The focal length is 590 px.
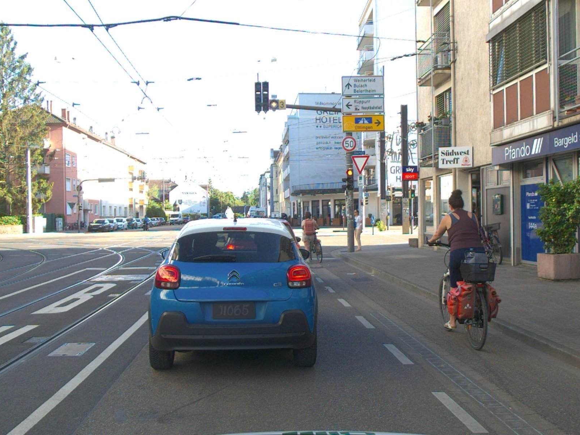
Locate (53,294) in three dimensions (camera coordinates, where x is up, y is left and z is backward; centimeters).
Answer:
(-147, 474, -1182)

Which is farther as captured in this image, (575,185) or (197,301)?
(575,185)

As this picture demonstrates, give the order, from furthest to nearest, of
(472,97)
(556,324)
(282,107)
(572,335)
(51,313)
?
(282,107) → (472,97) → (51,313) → (556,324) → (572,335)

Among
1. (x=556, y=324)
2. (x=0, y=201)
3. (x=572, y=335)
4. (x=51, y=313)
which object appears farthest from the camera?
(x=0, y=201)

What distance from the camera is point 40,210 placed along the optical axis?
68827 mm

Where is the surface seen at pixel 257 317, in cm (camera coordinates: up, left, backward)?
(-89, 31, -549)

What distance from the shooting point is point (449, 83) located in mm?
19601

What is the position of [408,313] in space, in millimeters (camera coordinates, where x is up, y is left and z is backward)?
(-1444, -1871, -9241)

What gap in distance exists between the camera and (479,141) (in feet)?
55.9

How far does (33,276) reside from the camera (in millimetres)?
15390

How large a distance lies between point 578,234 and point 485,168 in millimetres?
5468

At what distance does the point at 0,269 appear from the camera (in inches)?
696

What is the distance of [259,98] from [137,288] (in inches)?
478

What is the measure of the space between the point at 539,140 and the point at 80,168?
232 feet

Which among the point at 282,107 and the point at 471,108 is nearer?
the point at 471,108

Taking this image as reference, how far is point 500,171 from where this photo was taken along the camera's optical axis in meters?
15.8

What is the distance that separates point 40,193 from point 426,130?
188 feet

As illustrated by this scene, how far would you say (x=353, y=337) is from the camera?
7570 mm

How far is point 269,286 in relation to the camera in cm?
560

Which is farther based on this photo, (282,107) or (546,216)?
(282,107)

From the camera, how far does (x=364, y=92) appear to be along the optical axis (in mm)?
23190

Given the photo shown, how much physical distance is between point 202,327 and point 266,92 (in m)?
18.4

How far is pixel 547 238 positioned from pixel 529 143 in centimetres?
243
